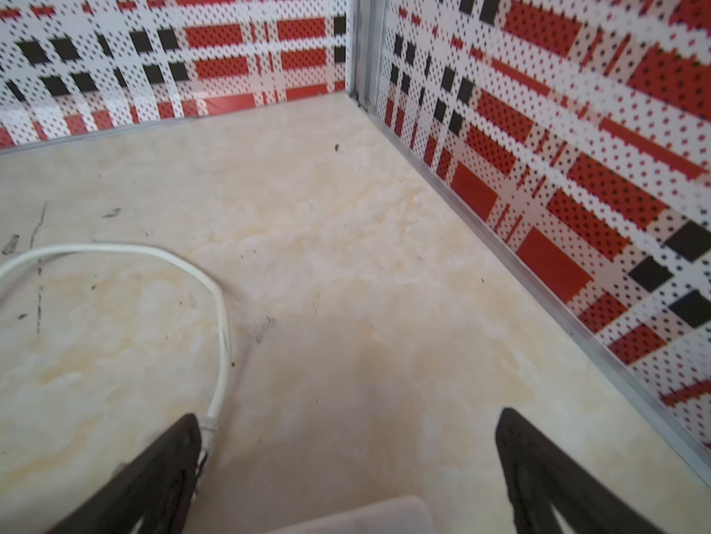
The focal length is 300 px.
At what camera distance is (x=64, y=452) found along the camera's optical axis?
0.161 m

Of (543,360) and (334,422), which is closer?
(334,422)

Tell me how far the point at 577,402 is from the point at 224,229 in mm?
288

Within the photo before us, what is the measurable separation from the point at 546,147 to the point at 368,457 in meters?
0.271

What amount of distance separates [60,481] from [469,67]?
0.434 m

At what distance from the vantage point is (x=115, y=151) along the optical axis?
1.063ft

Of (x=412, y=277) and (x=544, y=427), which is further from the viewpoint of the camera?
(x=412, y=277)

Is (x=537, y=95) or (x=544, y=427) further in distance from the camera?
(x=537, y=95)

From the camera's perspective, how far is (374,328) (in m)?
0.216

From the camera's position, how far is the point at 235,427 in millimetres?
174

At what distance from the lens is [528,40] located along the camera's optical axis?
25.2 centimetres

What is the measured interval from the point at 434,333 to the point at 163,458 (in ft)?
0.577

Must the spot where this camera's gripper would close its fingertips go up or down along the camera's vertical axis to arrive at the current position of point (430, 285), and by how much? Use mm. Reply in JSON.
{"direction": "up", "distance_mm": 35}

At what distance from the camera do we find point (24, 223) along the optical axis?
0.836ft

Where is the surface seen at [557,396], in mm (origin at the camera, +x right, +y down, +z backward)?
(128, 77, -196)

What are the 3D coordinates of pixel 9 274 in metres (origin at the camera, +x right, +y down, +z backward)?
(-0.271, 0.005, -0.224)

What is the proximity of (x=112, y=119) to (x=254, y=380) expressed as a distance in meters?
0.409

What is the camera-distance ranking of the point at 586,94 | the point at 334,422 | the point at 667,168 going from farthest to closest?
the point at 586,94 > the point at 667,168 > the point at 334,422

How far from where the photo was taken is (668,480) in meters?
0.174

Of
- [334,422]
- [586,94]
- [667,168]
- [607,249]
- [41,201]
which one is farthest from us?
[41,201]

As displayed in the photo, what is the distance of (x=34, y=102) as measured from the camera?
0.344 meters

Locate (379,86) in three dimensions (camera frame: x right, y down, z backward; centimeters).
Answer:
(3.8, -26.6, -46.7)

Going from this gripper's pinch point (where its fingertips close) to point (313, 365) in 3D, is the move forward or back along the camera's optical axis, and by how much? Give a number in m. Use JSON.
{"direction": "forward", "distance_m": 0.102}

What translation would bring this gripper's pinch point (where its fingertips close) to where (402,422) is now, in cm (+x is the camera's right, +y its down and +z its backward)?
(3.2, 3.8, -8.6)

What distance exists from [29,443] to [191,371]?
8.6cm

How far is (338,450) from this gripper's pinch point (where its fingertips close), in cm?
9.0

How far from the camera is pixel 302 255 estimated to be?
0.823ft
